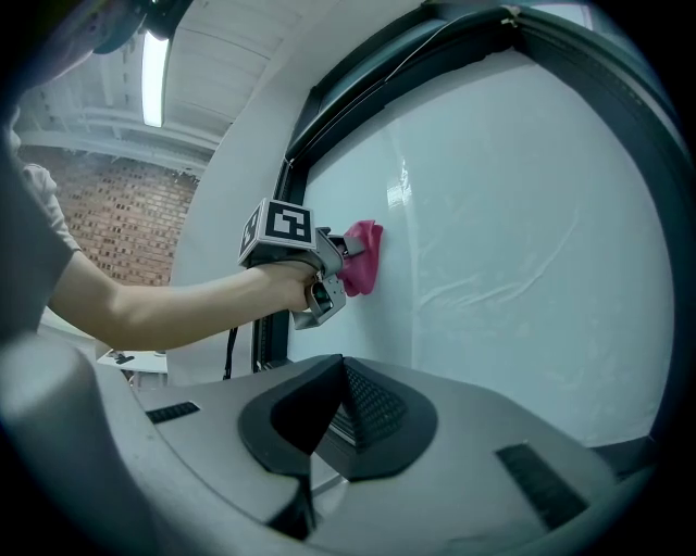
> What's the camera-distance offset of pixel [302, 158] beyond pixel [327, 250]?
13 in.
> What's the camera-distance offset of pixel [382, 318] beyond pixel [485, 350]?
5 in.
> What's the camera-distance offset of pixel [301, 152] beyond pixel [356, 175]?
5 in.
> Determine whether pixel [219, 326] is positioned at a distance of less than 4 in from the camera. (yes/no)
No.
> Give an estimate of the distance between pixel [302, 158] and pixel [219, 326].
25 in.
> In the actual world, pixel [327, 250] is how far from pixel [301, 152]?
21 in.
